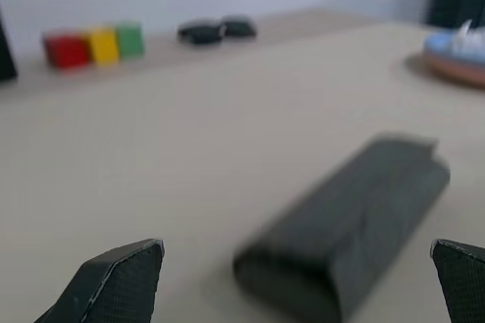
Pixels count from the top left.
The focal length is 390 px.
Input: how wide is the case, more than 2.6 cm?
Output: Yes.
